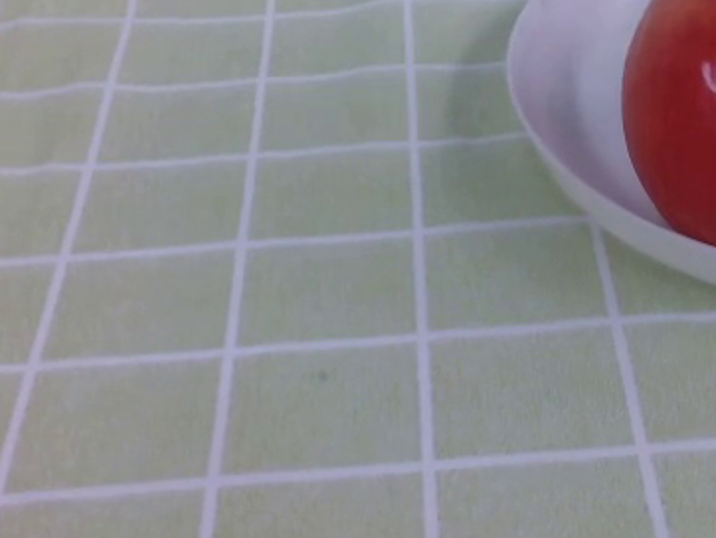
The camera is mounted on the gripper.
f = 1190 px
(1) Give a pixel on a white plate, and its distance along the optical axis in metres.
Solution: (570, 117), 0.352 meters
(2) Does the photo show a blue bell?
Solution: No
